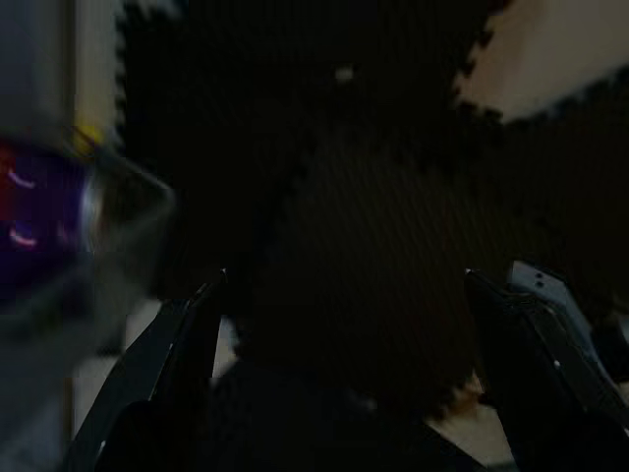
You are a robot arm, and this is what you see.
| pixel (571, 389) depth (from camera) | 7 cm |
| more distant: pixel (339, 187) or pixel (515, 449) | Pixel (339, 187) |
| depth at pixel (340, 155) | 79 cm |
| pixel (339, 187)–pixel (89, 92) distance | 59 cm |
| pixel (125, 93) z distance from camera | 81 cm |
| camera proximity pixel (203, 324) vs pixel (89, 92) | Pixel (203, 324) |
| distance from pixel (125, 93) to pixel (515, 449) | 92 cm |
